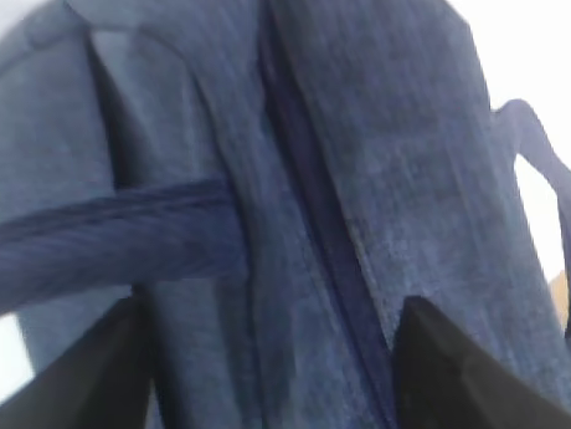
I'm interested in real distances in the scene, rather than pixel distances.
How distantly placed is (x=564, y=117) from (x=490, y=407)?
1.173ft

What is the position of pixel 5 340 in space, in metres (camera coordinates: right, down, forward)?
(-0.126, 0.056, 0.276)

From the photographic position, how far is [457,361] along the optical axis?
95 millimetres

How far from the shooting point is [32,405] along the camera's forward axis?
7.9cm

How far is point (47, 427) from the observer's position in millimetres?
74

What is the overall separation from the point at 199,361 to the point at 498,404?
0.169 ft

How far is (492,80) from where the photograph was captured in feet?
1.216

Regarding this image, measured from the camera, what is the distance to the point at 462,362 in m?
0.094

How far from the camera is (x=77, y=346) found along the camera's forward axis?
96 mm

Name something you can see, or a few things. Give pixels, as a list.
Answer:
- bag [360,149]

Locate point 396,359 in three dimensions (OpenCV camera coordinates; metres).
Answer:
(0.021, 0.027, 0.118)

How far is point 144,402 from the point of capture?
0.112 m

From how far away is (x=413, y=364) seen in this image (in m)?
0.107

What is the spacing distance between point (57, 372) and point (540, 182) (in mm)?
359
